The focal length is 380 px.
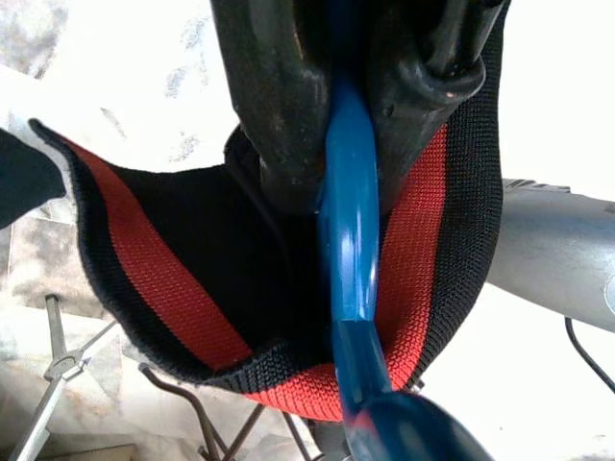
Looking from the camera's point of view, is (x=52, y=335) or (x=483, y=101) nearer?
(x=483, y=101)

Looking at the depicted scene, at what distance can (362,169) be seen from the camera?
0.203ft

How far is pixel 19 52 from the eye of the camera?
803 mm

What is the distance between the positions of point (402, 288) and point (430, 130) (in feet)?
0.132

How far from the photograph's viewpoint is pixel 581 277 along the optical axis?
0.740 ft

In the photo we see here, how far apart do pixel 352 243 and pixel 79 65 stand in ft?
3.135

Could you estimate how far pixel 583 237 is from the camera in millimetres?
226

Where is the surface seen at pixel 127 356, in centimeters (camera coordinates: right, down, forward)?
(-53.7, 36.9, 115.4)

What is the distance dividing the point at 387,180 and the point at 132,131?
90.9cm

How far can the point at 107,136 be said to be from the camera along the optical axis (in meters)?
0.868

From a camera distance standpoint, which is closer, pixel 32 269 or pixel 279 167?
pixel 279 167

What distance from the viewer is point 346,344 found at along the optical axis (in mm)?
72

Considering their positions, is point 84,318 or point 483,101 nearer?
point 483,101

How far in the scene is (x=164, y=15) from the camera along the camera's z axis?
0.762m

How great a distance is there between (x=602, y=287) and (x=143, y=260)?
24.6cm

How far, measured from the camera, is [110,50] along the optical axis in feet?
2.599

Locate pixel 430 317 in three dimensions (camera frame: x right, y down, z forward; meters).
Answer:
(0.029, 0.019, 0.088)
